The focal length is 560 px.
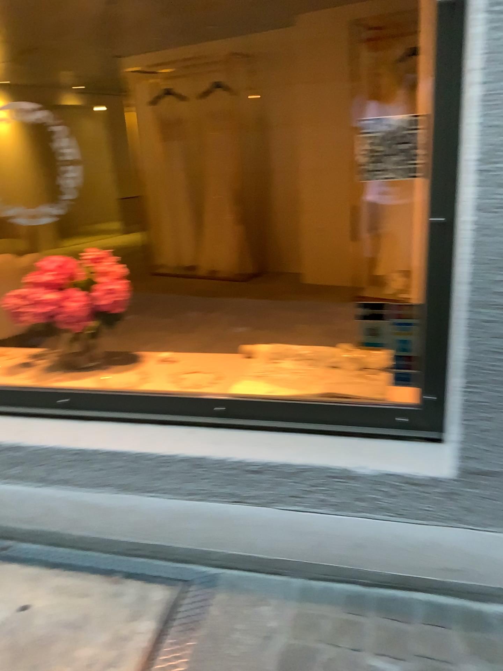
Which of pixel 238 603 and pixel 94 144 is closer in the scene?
pixel 238 603

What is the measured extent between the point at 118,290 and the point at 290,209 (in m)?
2.56

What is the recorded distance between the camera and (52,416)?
1826 millimetres

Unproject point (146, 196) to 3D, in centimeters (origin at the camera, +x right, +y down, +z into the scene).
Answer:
(-86, -109, 464)

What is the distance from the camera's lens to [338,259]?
4336mm

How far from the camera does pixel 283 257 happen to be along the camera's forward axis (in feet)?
14.5

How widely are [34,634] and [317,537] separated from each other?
2.61ft

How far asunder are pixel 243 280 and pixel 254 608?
326 cm

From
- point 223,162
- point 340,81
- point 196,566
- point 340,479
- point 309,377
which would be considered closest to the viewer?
point 340,479

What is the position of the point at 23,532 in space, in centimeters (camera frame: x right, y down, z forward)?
(-74, 67, 182)

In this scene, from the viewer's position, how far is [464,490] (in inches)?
56.0

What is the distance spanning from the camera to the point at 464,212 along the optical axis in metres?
1.21

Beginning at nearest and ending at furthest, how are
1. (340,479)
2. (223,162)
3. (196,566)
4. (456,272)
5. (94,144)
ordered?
1. (456,272)
2. (340,479)
3. (196,566)
4. (223,162)
5. (94,144)

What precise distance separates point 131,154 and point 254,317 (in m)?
1.74

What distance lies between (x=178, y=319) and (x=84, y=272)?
217cm

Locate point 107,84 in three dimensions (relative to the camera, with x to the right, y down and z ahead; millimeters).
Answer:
(-1148, -1960, 4484)

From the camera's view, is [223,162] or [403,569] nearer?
[403,569]

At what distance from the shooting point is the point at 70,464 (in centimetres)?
172

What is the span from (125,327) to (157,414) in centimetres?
236

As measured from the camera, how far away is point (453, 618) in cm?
144

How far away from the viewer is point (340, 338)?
362 cm

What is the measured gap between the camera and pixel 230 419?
1.72 meters

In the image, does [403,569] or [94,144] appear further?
[94,144]
